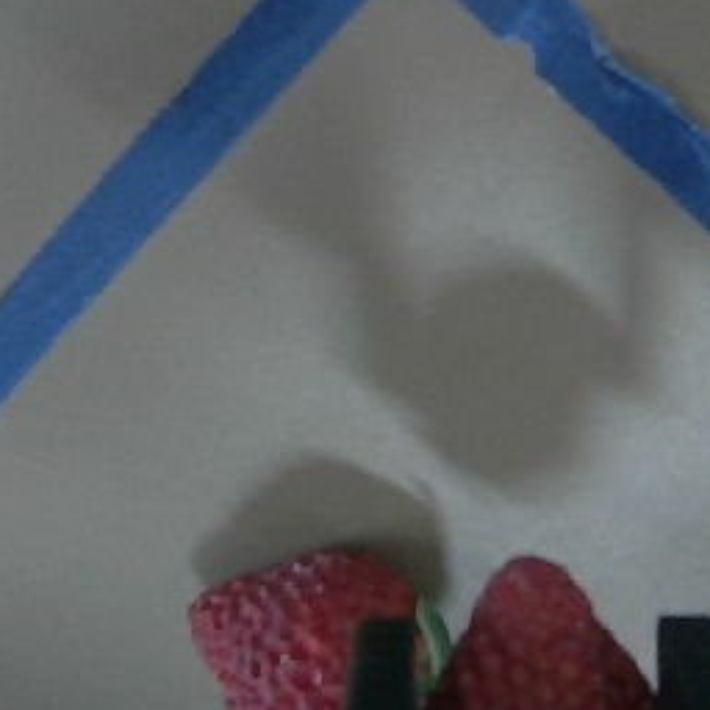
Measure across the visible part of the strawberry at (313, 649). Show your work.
Real size ~ 2.9 cm
Opposite edges: (225, 692), (418, 599)
Size in the image = sqrt((418 - 225)**2 + (692 - 599)**2) = 214 px
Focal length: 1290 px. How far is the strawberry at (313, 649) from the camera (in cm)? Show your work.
Distance = focal length * real size / size in the image = 1290 * 2.9 / 214 = 17.5 cm
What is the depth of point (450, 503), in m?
0.189
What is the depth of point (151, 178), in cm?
17.1
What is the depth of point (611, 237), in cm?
17.1
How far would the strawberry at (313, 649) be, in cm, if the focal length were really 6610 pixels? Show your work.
Distance = focal length * real size / size in the image = 6610 * 2.9 / 214 = 89.6 cm
